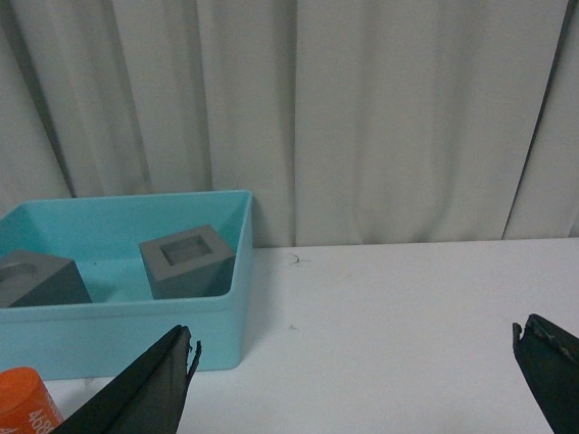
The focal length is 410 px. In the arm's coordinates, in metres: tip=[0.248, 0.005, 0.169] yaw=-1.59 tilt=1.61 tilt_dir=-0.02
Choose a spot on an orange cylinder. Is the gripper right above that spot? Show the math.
Orange cylinder: at (18, 415)
Going straight down, the gripper lands: below the picture
Error right in the picture ≈ -0.228 m
Error up in the picture ≈ 0.126 m
Picture right, in the arm's axes = (cos(yaw), sin(yaw)) = (cos(-1.59), sin(-1.59)) = (-0.019, -1.000)
Picture up, in the arm's axes = (-sin(yaw), cos(yaw)) = (1.000, -0.019)
Move = error right × picture right + error up × picture up = -0.228 × (-0.019, -1.000) + 0.126 × (1.000, -0.019) = (0.130, 0.226) m
Target = tip + move = (0.248, 0.005) + (0.130, 0.226) = (0.378, 0.231) m
Length of the move = √(0.130² + 0.226²) = 0.261 m
Lined up (within 0.02 m)? 0.261 ≥ 0.02, so no
